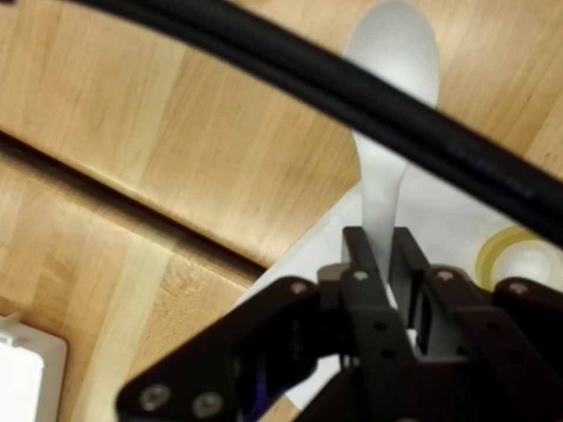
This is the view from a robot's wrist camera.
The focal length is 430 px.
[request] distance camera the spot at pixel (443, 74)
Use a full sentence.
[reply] Relative to the camera, the spot at pixel (443, 74) sits at a depth of 21.0 cm.
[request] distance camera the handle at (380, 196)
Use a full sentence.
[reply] Relative to the camera, the handle at (380, 196) sits at a depth of 15.5 cm.
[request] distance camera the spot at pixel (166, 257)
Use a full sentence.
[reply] Relative to the camera, the spot at pixel (166, 257) sits at a depth of 26.5 cm.
